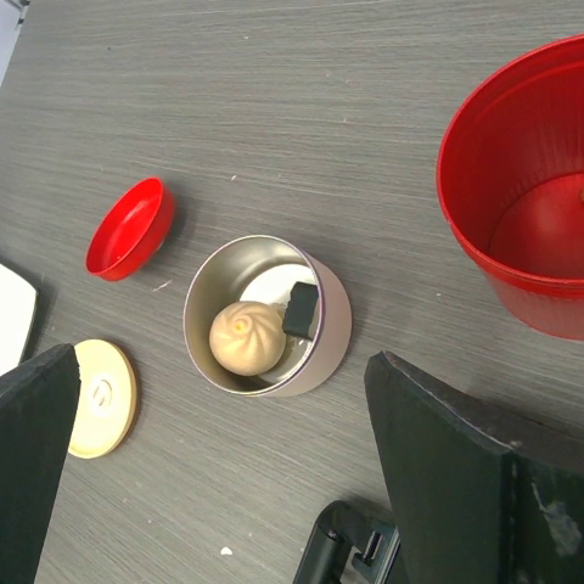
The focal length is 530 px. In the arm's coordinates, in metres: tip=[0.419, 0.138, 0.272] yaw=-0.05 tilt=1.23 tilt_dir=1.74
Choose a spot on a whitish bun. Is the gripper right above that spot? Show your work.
Whitish bun: at (247, 336)
Spot straight below the gripper: (424, 416)
Gap right in the picture ≈ -0.111 m
Gap up in the picture ≈ 0.061 m
Picture right, in the arm's axes = (cos(yaw), sin(yaw)) = (cos(-0.05), sin(-0.05)) = (0.999, -0.050)
Picture up, in the arm's axes = (-sin(yaw), cos(yaw)) = (0.050, 0.999)
Move = gap right × picture right + gap up × picture up = -0.111 × (0.999, -0.050) + 0.061 × (0.050, 0.999) = (-0.108, 0.066) m
Target = tip + move = (0.419, 0.138) + (-0.108, 0.066) = (0.311, 0.204) m
Length of the move = √((-0.108)² + 0.066²) = 0.127 m
Lined up (within 0.02 m)? 0.127 ≥ 0.02, so no
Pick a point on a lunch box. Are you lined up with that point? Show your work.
Lunch box: at (330, 335)
Spot straight below the gripper: (424, 416)
Gap right in the picture ≈ -0.046 m
Gap up in the picture ≈ 0.054 m
Picture right, in the arm's axes = (cos(yaw), sin(yaw)) = (cos(-0.05), sin(-0.05)) = (0.999, -0.050)
Picture up, in the arm's axes = (-sin(yaw), cos(yaw)) = (0.050, 0.999)
Move = gap right × picture right + gap up × picture up = -0.046 × (0.999, -0.050) + 0.054 × (0.050, 0.999) = (-0.043, 0.056) m
Target = tip + move = (0.419, 0.138) + (-0.043, 0.056) = (0.376, 0.194) m
Length of the move = √((-0.043)² + 0.056²) = 0.071 m
Lined up (within 0.02 m)? 0.071 ≥ 0.02, so no
